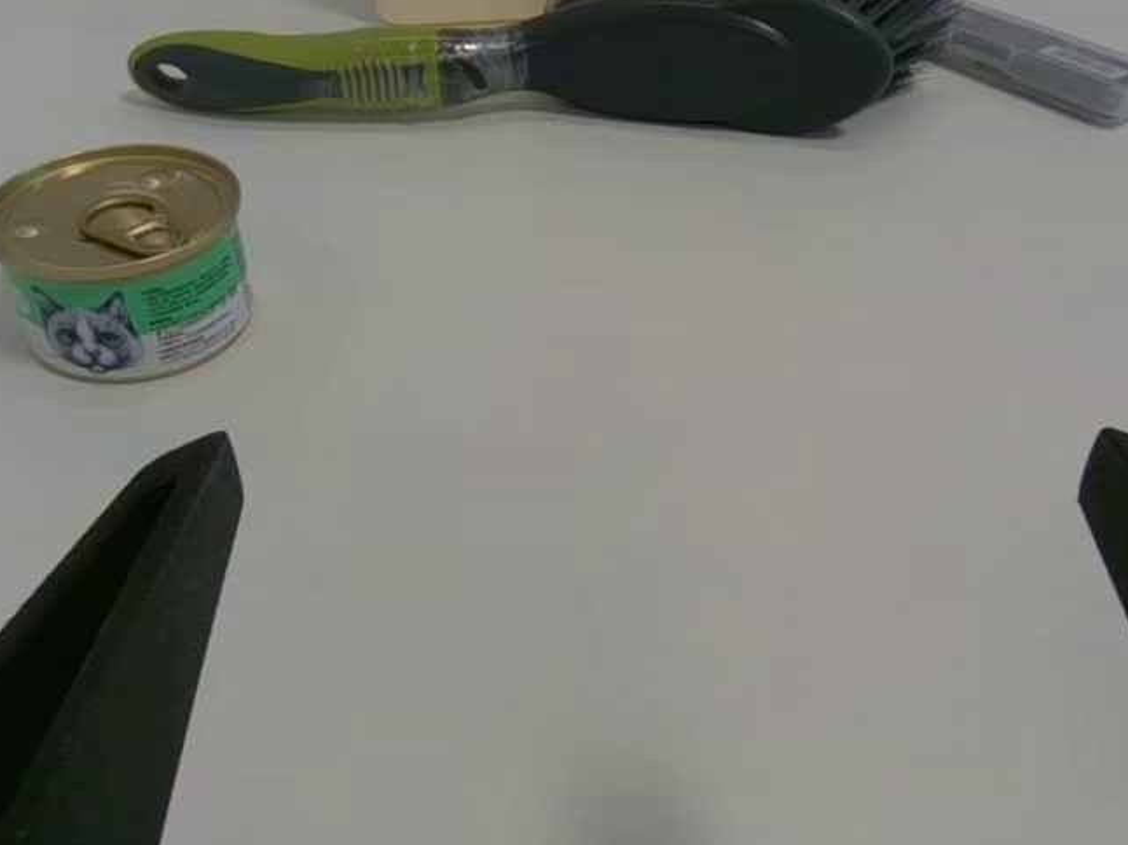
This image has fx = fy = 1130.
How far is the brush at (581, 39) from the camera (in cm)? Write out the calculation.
Physical size ≈ 30.3 cm
Edge pixels: (128, 63), (951, 20)
Size in the image = sqrt((951 - 128)^2 + (63 - 20)^2) = 824 px
Distance = focal length * physical size / size in the image = 1130 * 30.3 / 824 = 41.6 cm
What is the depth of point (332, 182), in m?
0.39
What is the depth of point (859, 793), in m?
0.21
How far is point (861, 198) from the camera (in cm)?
38.7
